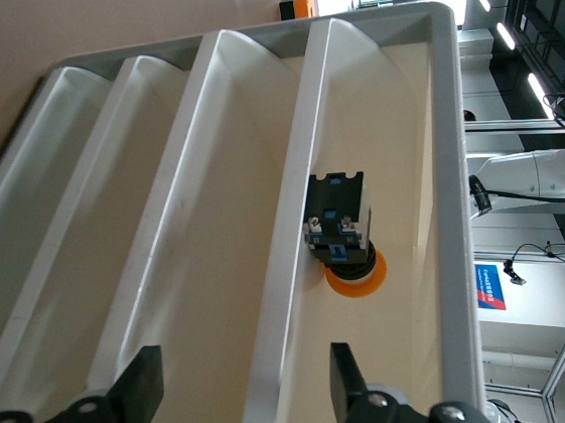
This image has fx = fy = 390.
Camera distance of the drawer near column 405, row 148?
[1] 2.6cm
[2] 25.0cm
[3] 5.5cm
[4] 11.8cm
2
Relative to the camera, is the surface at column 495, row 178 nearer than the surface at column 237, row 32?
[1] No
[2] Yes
1
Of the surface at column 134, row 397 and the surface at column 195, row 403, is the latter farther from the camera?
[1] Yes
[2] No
1
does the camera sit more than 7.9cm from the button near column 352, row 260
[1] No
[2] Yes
2
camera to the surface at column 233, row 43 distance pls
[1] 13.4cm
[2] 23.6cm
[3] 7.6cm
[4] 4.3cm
2
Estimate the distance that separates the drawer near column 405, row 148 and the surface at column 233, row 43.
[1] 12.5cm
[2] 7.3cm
1
